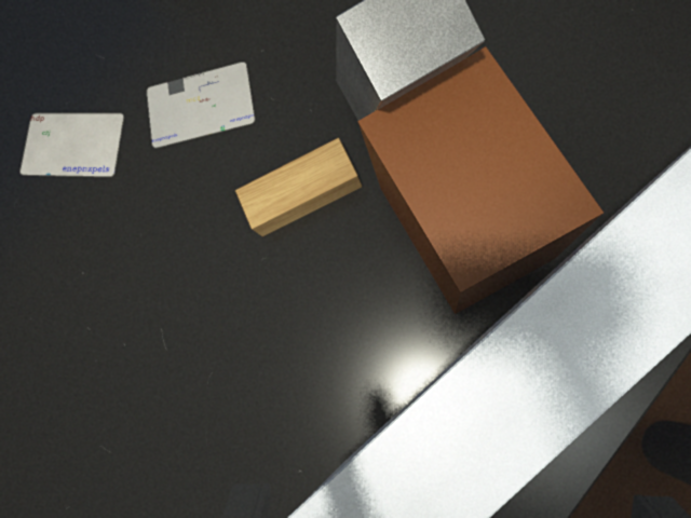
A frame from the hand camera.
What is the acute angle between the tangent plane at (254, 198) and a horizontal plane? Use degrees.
0
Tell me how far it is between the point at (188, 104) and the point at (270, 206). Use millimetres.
127
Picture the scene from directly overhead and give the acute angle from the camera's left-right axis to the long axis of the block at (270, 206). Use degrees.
25
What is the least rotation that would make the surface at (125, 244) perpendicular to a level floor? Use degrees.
90
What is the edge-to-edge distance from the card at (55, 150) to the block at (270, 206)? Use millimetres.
117
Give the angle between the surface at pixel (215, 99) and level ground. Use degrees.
0
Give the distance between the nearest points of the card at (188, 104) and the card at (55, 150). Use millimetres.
23
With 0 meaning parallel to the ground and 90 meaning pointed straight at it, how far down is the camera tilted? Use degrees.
75
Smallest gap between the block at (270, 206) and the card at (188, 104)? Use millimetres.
56
